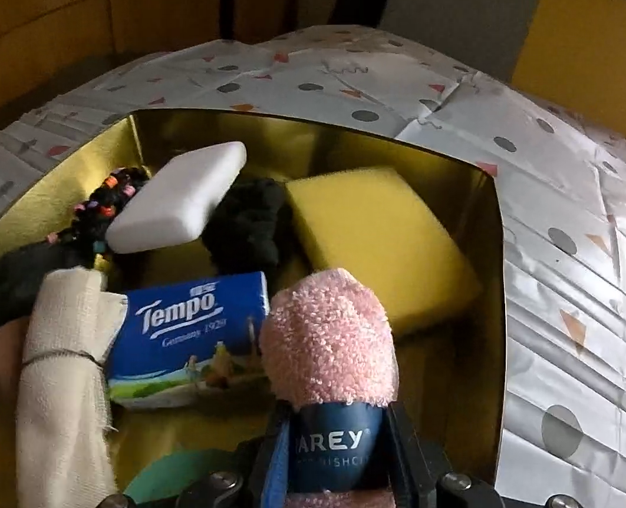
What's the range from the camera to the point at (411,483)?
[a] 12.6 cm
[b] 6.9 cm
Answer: [b]
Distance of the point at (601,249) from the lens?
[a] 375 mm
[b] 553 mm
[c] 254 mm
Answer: [c]
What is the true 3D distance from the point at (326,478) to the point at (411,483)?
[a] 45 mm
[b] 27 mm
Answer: [b]
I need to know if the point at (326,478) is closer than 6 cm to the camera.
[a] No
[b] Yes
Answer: [a]
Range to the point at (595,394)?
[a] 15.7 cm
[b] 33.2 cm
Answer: [a]
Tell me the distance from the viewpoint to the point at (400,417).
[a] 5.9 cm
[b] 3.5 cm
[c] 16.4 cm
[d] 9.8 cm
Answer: [d]
